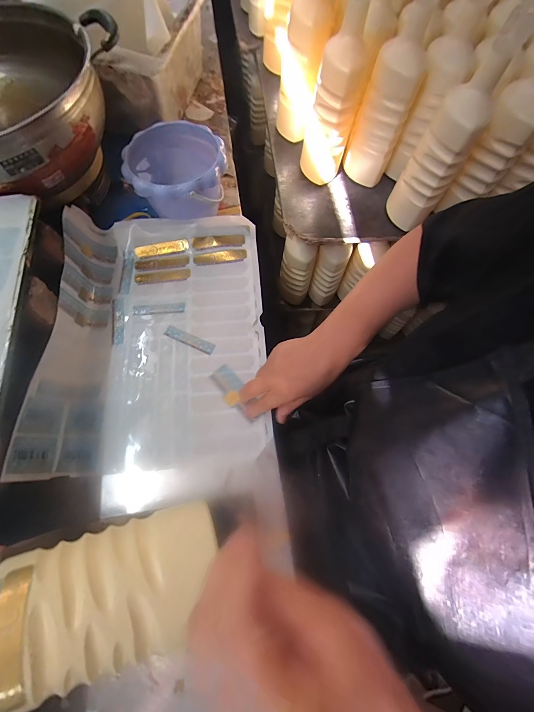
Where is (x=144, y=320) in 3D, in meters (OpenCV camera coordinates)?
(-0.198, -0.058, 0.462)

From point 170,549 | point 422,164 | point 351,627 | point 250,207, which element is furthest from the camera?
point 250,207

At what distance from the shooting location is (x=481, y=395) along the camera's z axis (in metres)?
0.200

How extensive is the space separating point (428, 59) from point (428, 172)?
0.150 metres

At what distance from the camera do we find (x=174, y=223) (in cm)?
49.0

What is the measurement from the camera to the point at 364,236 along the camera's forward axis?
50.7 cm

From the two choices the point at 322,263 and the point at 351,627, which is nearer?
the point at 351,627

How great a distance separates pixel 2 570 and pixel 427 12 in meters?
0.769

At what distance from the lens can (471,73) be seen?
0.418m

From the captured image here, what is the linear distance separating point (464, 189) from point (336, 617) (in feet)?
1.939

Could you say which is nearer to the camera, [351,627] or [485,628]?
[351,627]

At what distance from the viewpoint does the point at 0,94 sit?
445mm

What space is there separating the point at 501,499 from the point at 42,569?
343 millimetres

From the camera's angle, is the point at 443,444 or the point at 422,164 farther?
the point at 422,164

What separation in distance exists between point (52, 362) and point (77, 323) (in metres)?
0.071

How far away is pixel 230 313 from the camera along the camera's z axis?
1.551 feet

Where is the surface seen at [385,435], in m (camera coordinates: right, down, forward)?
(0.106, 0.071, 0.255)

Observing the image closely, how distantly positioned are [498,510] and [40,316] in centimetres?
49.5

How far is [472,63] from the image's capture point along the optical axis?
0.406 metres

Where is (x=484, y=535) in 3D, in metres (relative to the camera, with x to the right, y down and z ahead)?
(0.143, 0.118, 0.188)

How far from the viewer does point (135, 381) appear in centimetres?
43.0

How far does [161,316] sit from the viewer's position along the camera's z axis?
466mm

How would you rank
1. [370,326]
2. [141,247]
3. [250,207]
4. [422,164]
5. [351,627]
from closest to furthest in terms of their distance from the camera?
[351,627]
[370,326]
[422,164]
[141,247]
[250,207]
